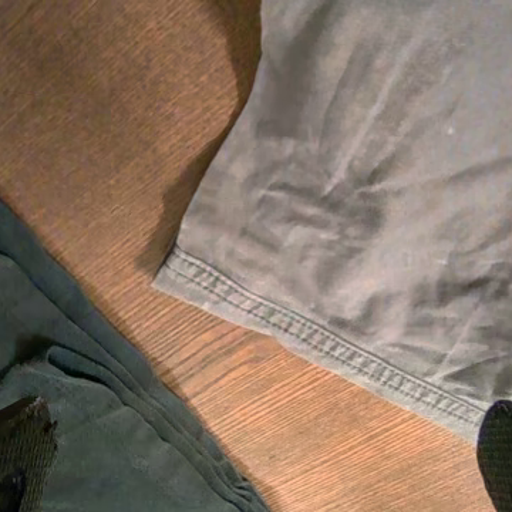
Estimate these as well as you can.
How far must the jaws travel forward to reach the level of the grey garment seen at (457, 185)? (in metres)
0.082 m.

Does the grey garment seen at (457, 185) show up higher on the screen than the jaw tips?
Yes.

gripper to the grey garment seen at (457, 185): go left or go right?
Right.

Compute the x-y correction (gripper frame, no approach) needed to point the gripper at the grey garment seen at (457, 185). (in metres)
Right: 0.065 m, then up: 0.027 m.

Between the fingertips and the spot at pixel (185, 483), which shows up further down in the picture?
The spot at pixel (185, 483).

